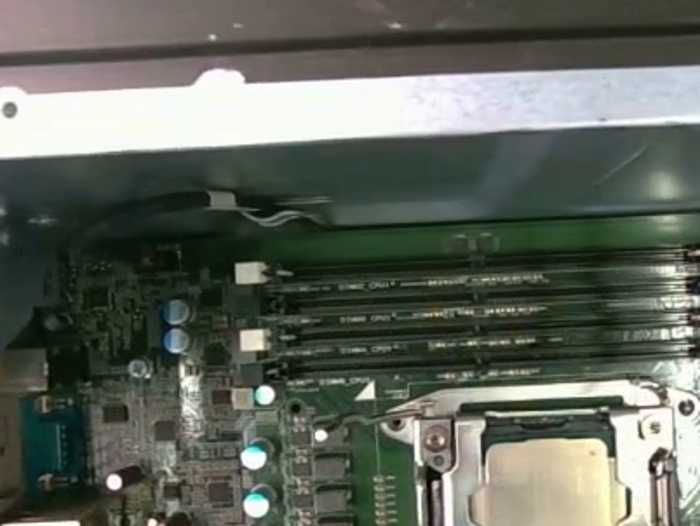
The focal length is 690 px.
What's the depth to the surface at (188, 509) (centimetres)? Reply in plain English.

Around 22.5 cm.

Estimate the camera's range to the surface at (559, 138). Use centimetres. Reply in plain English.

Maybe 7.8 cm.

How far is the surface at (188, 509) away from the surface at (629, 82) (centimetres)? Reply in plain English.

Around 19.9 cm, point to point.

